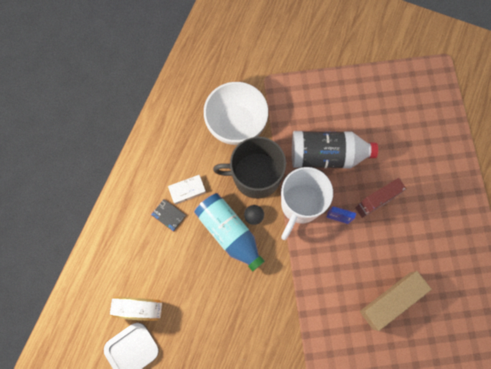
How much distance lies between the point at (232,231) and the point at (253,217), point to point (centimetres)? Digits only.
5.2
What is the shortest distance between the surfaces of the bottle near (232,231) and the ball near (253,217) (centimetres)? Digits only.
0.9
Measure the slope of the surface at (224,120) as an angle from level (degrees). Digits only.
0
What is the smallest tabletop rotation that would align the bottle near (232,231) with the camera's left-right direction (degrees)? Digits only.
50
